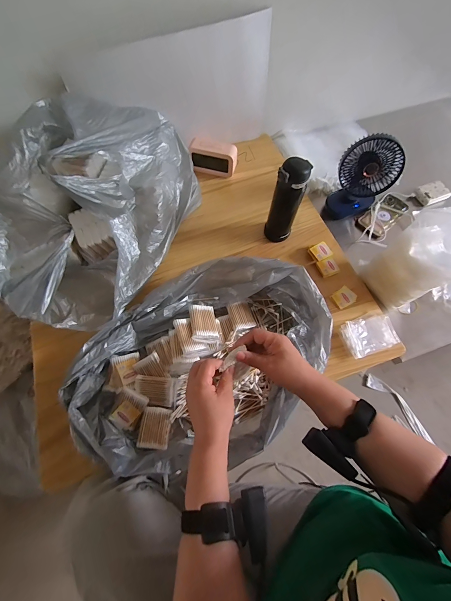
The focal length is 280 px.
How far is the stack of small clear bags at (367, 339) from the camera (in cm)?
60.6
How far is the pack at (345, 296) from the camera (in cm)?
65.1
